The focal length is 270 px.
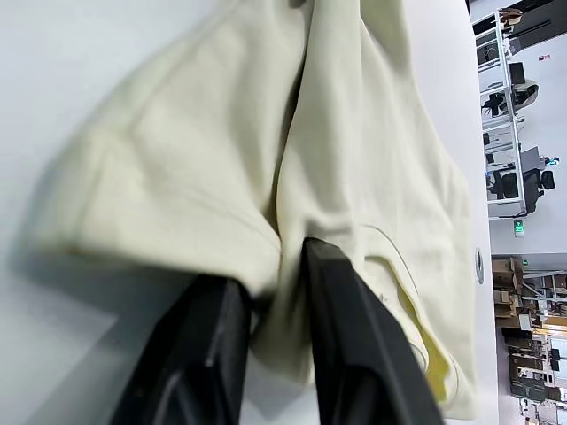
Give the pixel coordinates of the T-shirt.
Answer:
(353, 159)

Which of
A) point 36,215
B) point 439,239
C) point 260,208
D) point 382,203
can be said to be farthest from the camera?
point 439,239

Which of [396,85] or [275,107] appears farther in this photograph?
[396,85]

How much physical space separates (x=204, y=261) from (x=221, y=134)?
0.039m

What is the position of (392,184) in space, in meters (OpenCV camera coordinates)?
(0.065, -0.025, 0.160)

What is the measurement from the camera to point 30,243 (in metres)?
0.061

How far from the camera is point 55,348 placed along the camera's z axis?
6.2cm

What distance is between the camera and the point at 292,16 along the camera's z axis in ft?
0.338

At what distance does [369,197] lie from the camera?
5.47 inches

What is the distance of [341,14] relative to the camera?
0.369 ft

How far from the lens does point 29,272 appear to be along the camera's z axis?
60 mm

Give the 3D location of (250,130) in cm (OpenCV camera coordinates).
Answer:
(-1.0, -3.0, 8.4)

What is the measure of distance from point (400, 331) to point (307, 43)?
4.18 inches

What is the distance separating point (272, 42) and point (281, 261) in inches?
2.94

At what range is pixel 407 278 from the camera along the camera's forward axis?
161 mm

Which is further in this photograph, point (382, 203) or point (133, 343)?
point (382, 203)

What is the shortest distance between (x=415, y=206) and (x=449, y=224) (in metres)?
0.073

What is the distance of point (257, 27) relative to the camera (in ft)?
0.296
